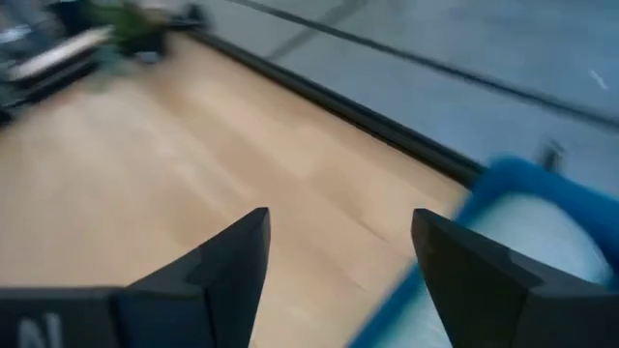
Range to the point at x=19, y=273? Reply in plain English.

Close to 13 inches.

The point at x=471, y=31 is less than 34 inches from camera, true?

No

depth of the point at x=394, y=108 relative to the point at x=482, y=320, how much more
Reply in plain English.

Roughly 61 inches farther from the camera.

What distance is the point at x=420, y=150 from the camera at? Reply in plain English.

Its depth is about 14 inches.

How far is the point at x=194, y=27 from where the picture was taken? Reply in plain English.

The point at x=194, y=27 sits about 24 inches away.

Need depth of the point at x=593, y=131 from the camera. Reply in plain English.

Estimated at 52 inches.

If you measured straight from the point at x=394, y=108 to the point at x=593, y=131 with a ruler, what would you get? Reply in plain English.

It's about 33 inches.

